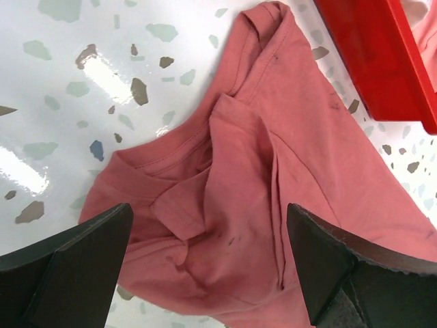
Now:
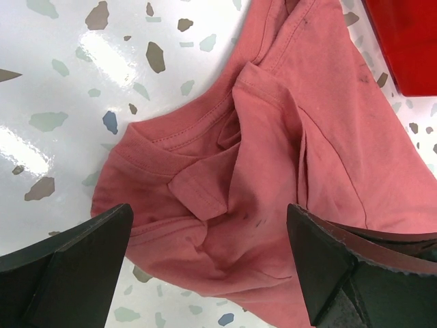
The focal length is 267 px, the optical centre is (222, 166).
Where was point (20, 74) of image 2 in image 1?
[16, 109]
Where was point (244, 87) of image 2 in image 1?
[220, 116]
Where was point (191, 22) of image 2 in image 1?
[172, 60]
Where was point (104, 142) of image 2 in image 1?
[90, 168]
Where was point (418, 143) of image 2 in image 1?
[392, 163]
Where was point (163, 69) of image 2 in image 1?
[146, 101]
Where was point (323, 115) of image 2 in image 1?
[297, 140]
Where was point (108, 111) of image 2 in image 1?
[95, 140]
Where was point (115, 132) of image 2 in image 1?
[101, 160]
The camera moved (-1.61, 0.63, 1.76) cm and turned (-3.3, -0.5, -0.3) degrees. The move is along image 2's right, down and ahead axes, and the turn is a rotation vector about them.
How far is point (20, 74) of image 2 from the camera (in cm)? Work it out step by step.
Match in image 1: (16, 109)
Lens distortion: small
Without the rotation = (16, 109) rotated by (3.3, 0.5, 0.3) degrees = (17, 92)
Disparity in y = 92 - 74 = 18 px
Pixels from centre = 92 - 166 = -74 px
Depth = (focal length * move down - pixels from centre * move ahead) / disparity = (267 * 0.63 - (-74) * 1.76) / 18 = (168.21 - (-130.24)) / 18 = 298.45 / 18 = 16.6 cm
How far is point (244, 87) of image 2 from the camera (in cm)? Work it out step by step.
Match in image 1: (220, 116)
Lens distortion: small
Without the rotation = (220, 116) rotated by (3.3, 0.5, 0.3) degrees = (223, 100)
Disparity in x = 223 - 244 = -21 px
Pixels from centre = 223 - 222 = 1 px
Depth = (focal length * move right - pixels from centre * move ahead) / disparity = (267 * (-1.61) - 1 * 1.76) / (-21) = (-429.87 - 1.76) / (-21) = -431.63 / (-21) = 20.6 cm
